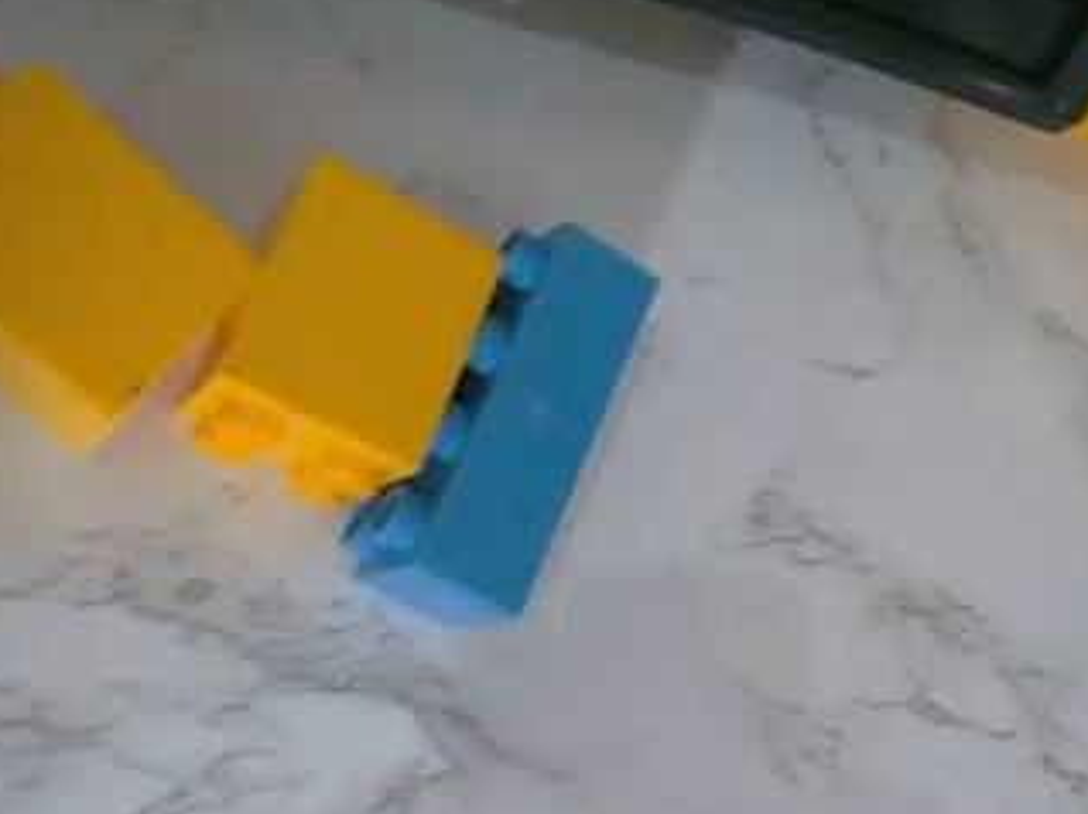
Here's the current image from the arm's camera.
<question>For a narrow frame that holds only half the photo, right or left, which half should go in so the yellow brick @ (350,323) is excluded?</question>
<answer>right</answer>
<question>In photo terms, if a rope tied to the yellow brick @ (350,323) is pulled rightwards, does the yellow brick @ (350,323) move away from the centre or toward the centre?</question>
<answer>toward the centre</answer>
